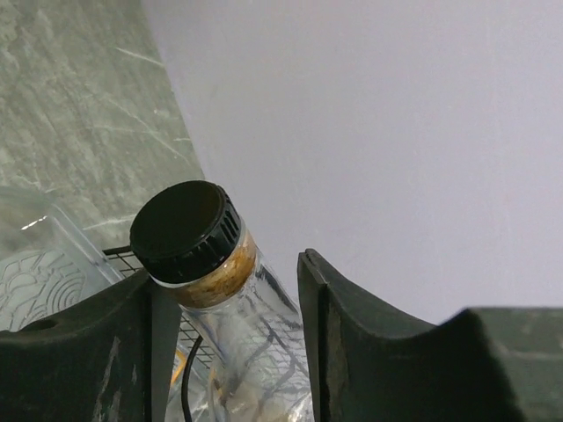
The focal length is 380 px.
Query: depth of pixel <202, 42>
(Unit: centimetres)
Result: Around 37.5 cm
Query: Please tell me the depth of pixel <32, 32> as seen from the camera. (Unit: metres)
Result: Around 0.253 m
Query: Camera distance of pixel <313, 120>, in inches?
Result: Around 15.0 in
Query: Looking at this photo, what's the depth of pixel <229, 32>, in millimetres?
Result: Around 366 mm
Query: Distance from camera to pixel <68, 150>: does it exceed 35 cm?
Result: Nope
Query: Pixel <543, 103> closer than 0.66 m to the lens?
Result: Yep
